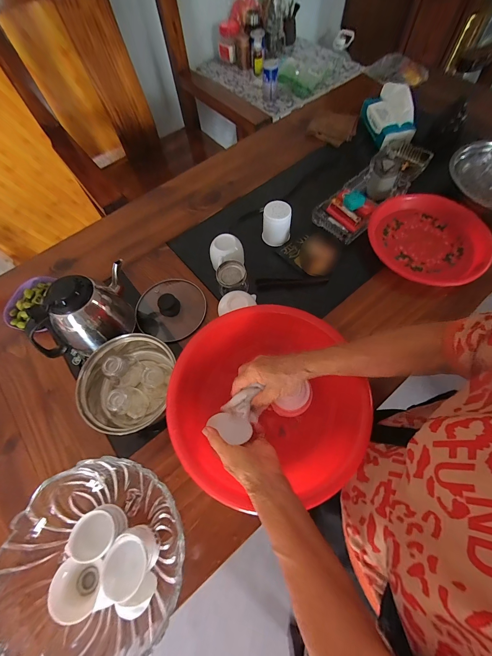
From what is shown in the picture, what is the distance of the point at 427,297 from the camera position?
57.6cm

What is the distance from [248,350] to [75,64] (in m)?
1.377

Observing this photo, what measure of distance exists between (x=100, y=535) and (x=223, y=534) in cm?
17.6

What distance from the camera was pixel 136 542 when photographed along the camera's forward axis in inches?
14.04

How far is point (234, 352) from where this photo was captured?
0.490 meters

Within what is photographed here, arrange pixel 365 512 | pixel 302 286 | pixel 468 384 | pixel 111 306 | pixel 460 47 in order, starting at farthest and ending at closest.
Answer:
pixel 460 47, pixel 302 286, pixel 111 306, pixel 365 512, pixel 468 384

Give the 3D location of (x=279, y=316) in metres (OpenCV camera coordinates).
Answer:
(0.058, -0.020, 0.474)

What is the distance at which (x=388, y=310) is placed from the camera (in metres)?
0.569

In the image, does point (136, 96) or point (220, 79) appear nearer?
point (136, 96)

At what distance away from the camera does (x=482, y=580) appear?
0.621ft

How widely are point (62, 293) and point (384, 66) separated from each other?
3.858 feet

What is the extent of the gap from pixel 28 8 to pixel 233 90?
73.1cm

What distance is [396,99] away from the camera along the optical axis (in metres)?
0.732

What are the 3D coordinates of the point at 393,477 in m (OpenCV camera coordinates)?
(0.178, 0.181, 0.329)

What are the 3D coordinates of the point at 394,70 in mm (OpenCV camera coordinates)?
(501, -869, 918)

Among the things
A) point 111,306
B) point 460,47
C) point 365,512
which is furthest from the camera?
point 460,47

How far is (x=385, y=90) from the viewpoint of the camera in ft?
2.424

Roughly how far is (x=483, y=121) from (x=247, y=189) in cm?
71.2

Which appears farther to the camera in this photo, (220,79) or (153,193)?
(220,79)

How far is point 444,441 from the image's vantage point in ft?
0.853

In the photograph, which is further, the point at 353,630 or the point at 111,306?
the point at 111,306

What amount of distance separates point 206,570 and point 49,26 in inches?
64.04

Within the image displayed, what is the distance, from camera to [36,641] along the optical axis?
0.335m
